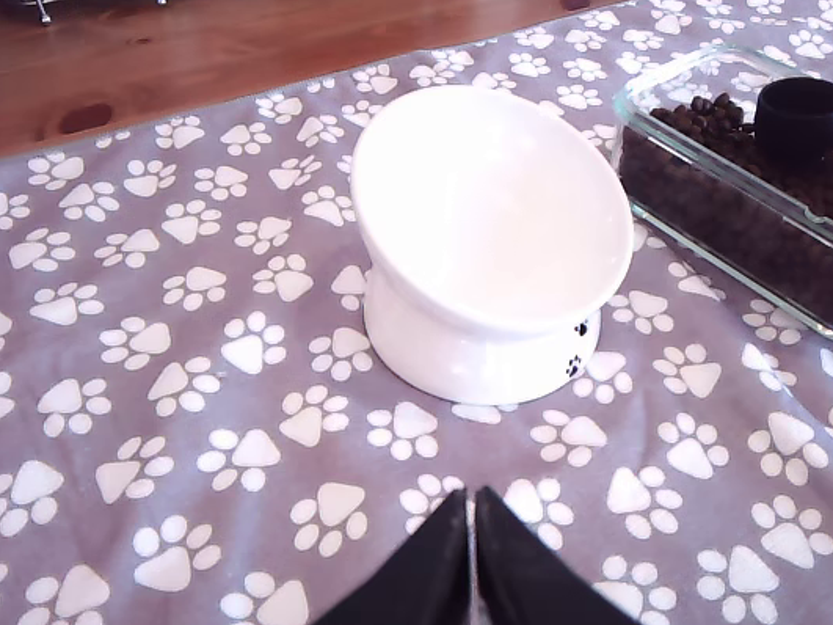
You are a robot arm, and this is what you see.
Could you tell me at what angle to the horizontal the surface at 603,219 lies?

48°.

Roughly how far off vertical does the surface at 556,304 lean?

60°.

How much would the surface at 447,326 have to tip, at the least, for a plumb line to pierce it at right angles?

73°.

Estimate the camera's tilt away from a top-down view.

44°.

